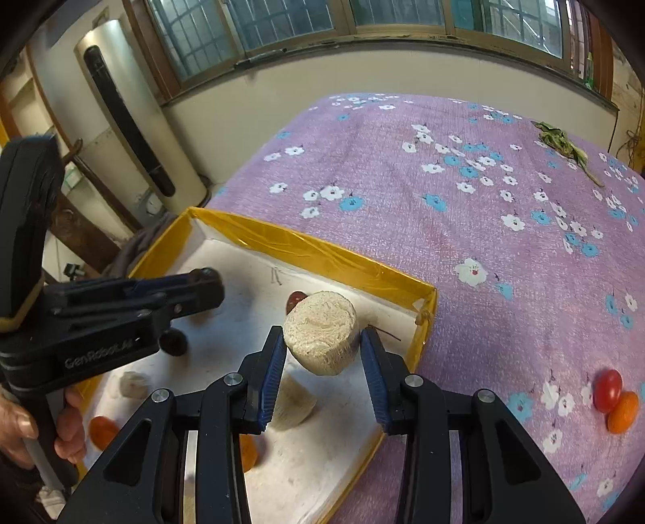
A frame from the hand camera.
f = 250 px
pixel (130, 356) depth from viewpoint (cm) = 7
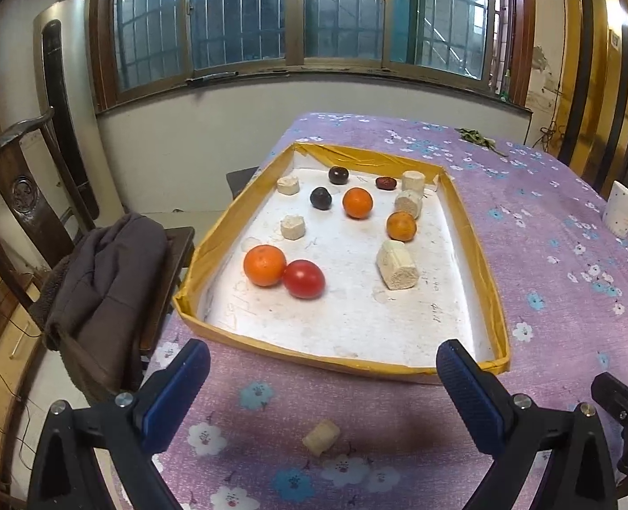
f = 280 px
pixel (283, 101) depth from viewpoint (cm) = 124
